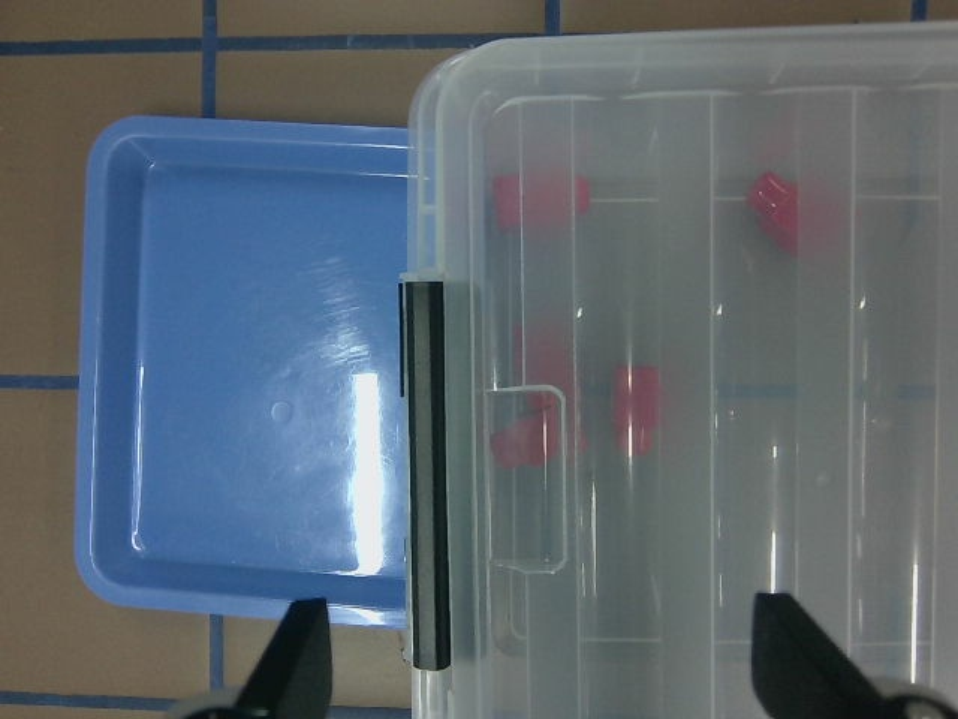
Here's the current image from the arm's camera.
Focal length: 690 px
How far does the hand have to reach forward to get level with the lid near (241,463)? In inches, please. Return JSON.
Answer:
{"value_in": 12.9}
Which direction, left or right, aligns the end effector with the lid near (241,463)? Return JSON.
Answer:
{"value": "left"}
